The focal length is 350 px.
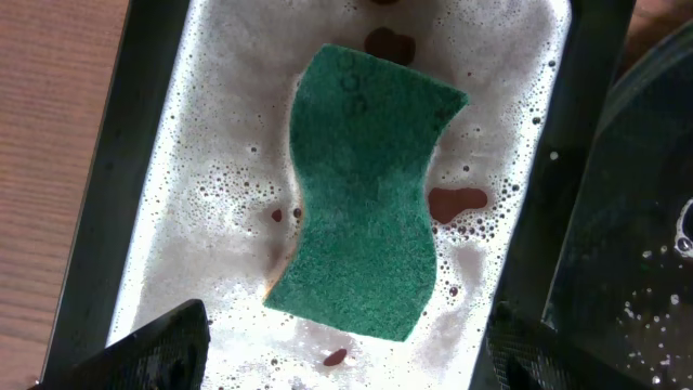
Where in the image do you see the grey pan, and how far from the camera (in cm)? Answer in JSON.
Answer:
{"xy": [162, 217], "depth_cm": 15.9}

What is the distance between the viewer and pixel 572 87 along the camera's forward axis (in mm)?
165

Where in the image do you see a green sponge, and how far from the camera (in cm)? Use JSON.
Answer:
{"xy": [363, 195], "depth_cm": 14.6}

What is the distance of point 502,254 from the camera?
173 millimetres

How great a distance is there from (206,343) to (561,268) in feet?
0.577

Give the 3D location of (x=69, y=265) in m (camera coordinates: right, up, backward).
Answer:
(-0.103, -0.026, -0.128)

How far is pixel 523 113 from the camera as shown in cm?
17.0

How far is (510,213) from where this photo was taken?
0.172 meters

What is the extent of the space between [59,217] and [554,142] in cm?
23.8

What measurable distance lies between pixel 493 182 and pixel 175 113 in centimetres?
15.2

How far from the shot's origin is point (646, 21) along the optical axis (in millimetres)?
183

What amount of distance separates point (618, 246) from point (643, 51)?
104mm

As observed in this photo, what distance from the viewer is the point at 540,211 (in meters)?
0.166

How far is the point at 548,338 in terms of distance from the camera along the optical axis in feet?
0.236

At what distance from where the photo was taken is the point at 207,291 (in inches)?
6.41

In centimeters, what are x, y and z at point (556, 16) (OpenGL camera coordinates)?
(9.9, 8.5, -16.6)

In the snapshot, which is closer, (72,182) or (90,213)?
(90,213)

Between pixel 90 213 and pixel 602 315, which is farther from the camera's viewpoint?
pixel 602 315
